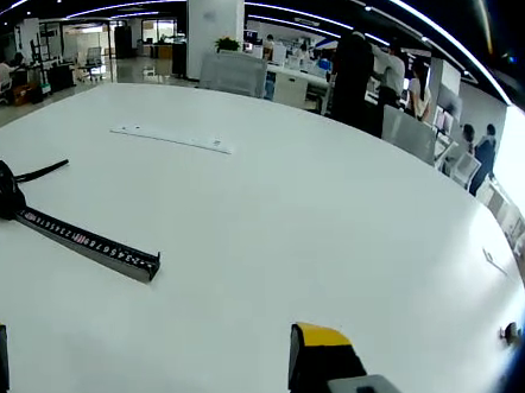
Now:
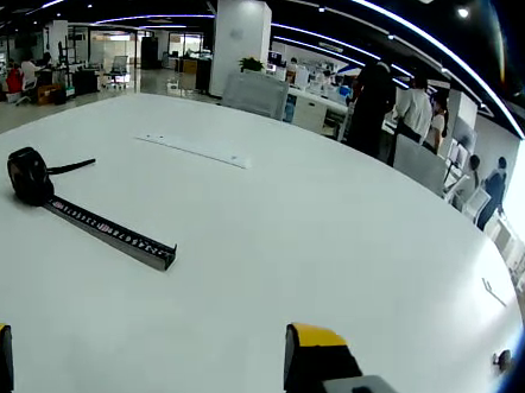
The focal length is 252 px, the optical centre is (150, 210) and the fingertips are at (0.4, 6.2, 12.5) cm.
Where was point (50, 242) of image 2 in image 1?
[25, 260]
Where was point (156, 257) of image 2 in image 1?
[138, 267]
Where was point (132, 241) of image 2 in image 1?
[111, 252]
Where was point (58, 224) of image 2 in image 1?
[33, 238]
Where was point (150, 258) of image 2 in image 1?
[132, 269]
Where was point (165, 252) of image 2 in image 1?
[148, 261]
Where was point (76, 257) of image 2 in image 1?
[53, 274]
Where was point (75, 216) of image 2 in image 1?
[49, 228]
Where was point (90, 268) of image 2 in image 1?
[69, 287]
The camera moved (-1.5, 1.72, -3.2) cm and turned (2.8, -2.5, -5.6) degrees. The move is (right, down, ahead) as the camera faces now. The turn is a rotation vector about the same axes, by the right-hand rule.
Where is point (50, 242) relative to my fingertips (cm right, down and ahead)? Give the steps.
Match in image 1: (25, 260)
Lens distortion: too large to triangulate
Depth by eye ≈ 31.8 cm
Right of the camera ≈ -13.4 cm
Down from the camera ≈ 4.3 cm
From the fingertips = (right, down, depth) - fingertips = (-13.4, 4.3, 31.8) - (0.4, 6.2, 12.5) = (-13.8, -1.9, 19.3) cm
Would closing now pinch that exact spot? no
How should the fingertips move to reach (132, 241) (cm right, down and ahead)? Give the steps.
Match in image 1: (111, 252)
Lens distortion: small
Without the rotation = (111, 252) rotated by (-2.8, 2.5, 5.6) degrees = (117, 261)
Disparity in y = 261 - 241 = 20 px
Pixels from centre = 261 - 210 = 51 px
Depth = (focal length * move down - pixels from centre * move ahead) / disparity = (252 * 1.72 - 51 * (-3.2)) / 20 = (433.44 - (-163.2)) / 20 = 596.64 / 20 = 29.8 cm
Right of the camera = (x - centre x) * depth / focal length = (132 - 150) * 29.8 / 252 = -2.1 cm
Down from the camera = (y - centre y) * depth / focal length = (241 - 210) * 29.8 / 252 = 3.7 cm
From the fingertips = (right, down, depth) - fingertips = (-2.1, 3.7, 29.8) - (0.4, 6.2, 12.5) = (-2.5, -2.5, 17.3) cm
Would closing now pinch that exact spot? no
